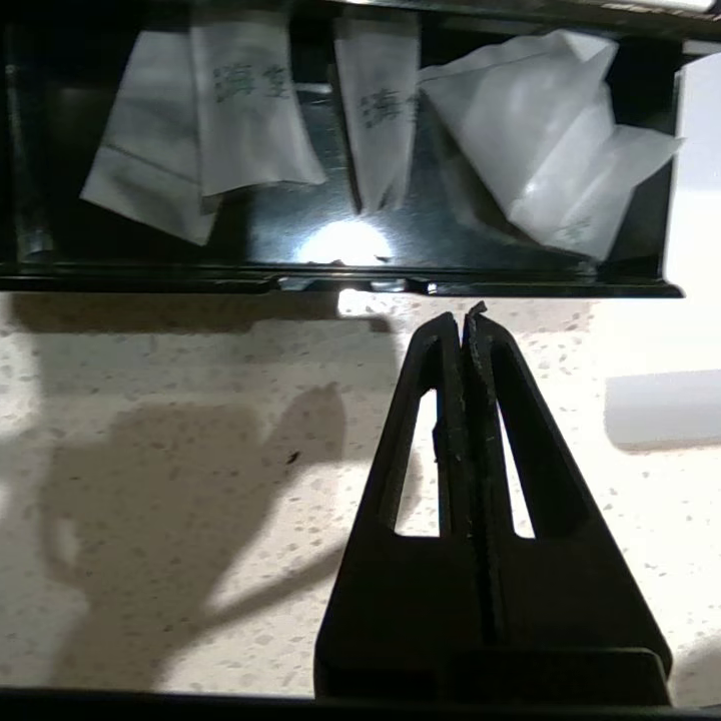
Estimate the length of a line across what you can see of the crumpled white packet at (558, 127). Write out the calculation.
Physical span: about 6.7 cm
Edges: (503, 44), (620, 222)
Span in the image = sqrt((620 - 503)^2 + (222 - 44)^2) = 213 px
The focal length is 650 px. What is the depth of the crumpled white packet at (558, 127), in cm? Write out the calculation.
Depth = focal length * physical span / span in the image = 650 * 6.7 / 213 = 20.4 cm
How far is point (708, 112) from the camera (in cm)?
39.9
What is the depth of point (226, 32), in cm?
18.2
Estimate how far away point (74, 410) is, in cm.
22.5
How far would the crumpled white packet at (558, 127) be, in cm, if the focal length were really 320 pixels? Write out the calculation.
Depth = focal length * physical span / span in the image = 320 * 6.7 / 213 = 10.1 cm
